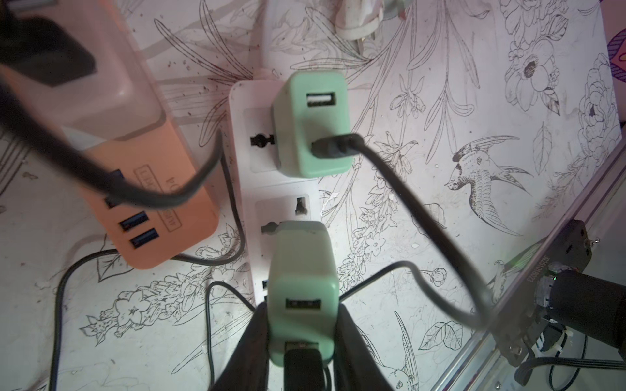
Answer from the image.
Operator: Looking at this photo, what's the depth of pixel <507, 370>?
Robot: Relative to the camera, pixel <507, 370> sits at a depth of 28.1 cm.
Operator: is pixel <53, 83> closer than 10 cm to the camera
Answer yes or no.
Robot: yes
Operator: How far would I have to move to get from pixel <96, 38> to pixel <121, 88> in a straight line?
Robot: The direct distance between pixel <96, 38> and pixel <121, 88> works out to 1.3 cm.
